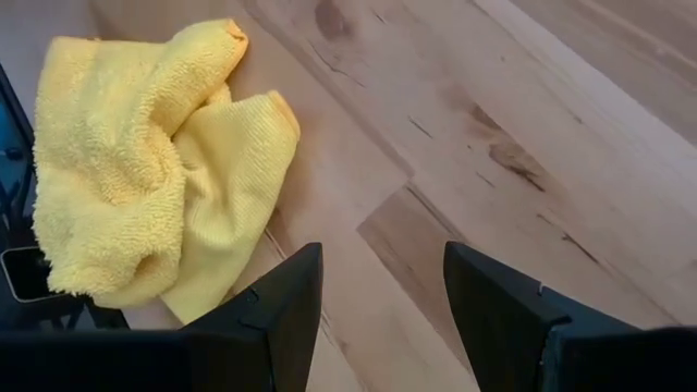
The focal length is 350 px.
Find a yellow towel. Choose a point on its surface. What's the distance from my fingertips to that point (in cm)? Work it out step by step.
Where the fingertips would meet: pixel (389, 257), depth ≈ 10.9 cm
Yellow towel: pixel (154, 206), depth ≈ 17.9 cm
Forward = object depth - fingertip depth = 17.9 - 10.9 = 7.0 cm
Right of the fingertips ≈ -11.3 cm
Down from the fingertips ≈ -1.4 cm
Total distance = sqrt(forward^2 + right^2 + down^2) = sqrt(7.0^2 + (-11.3)^2 + (-1.4)^2) = 13.4 cm
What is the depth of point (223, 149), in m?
0.197
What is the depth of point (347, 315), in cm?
19.2
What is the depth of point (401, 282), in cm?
18.2
